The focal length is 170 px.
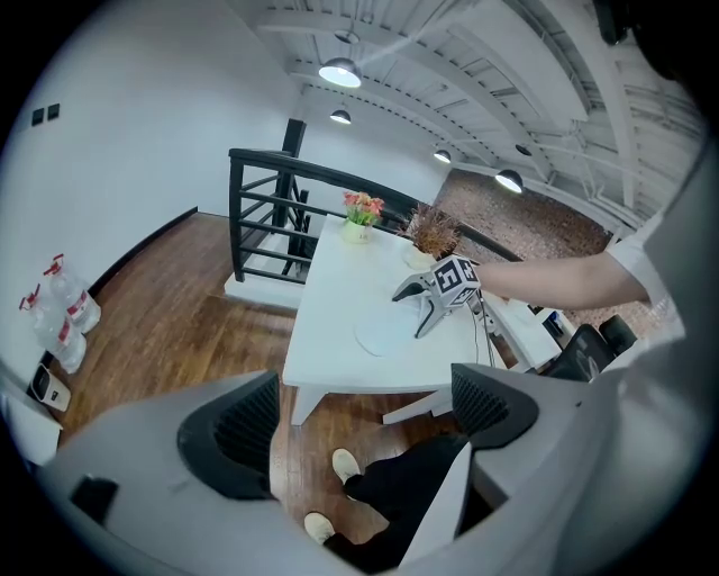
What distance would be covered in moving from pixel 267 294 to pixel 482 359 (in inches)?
53.51

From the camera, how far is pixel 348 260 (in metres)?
0.569

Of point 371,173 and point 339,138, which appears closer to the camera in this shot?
point 339,138

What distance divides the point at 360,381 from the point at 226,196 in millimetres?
3168

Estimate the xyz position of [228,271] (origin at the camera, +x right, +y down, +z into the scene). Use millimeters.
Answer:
(-1244, -132, 1323)

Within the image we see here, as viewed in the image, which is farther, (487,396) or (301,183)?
(301,183)

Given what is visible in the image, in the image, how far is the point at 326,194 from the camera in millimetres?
4375

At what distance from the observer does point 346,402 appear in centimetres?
90.7

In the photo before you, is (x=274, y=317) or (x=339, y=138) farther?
(x=339, y=138)

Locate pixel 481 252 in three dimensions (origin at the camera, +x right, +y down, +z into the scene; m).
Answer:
(3.300, -0.934, 4.139)

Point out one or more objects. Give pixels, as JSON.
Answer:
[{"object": "slipper", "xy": [346, 464]}]

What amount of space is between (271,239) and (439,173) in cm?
655.5

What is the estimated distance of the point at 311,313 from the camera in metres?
0.351

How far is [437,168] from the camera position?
5.289 meters

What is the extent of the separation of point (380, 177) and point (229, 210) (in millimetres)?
5643

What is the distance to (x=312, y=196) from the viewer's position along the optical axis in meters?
4.300

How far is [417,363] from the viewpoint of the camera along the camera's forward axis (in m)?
0.342

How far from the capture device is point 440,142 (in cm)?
465.2
